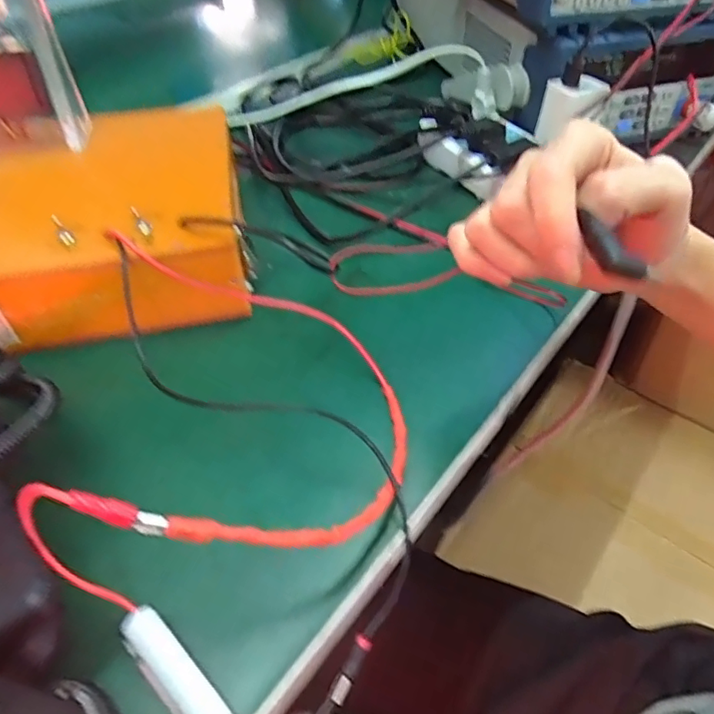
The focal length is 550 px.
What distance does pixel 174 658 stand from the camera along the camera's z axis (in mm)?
223

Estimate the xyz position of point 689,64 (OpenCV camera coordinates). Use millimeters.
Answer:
(304, -267, 443)

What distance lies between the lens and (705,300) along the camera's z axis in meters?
0.257

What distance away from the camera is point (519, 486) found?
0.723m

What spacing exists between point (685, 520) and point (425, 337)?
0.616 meters

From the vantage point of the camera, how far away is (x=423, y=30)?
2.163ft

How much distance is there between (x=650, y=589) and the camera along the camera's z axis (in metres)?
0.684

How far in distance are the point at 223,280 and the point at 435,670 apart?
0.293 m

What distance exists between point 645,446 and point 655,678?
519mm

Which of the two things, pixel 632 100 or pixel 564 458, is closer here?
pixel 632 100

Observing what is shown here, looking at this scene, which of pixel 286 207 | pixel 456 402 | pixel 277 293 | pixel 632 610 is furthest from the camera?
pixel 632 610

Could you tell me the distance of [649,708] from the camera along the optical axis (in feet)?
1.200

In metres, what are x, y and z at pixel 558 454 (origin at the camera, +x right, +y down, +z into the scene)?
(0.291, 0.136, 0.777)

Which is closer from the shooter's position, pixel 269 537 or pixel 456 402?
pixel 269 537

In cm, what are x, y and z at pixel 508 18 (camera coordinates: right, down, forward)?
(13.3, -29.7, 43.7)

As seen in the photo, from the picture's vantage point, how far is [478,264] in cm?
22.2

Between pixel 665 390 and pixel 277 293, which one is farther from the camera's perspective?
pixel 665 390

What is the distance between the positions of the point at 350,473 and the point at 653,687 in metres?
0.274

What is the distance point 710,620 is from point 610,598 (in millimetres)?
121

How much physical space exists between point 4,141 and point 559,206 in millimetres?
393

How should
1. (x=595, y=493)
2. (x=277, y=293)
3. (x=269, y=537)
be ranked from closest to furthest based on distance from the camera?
(x=269, y=537)
(x=277, y=293)
(x=595, y=493)

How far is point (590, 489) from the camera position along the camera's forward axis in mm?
770

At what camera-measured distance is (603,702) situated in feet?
1.228
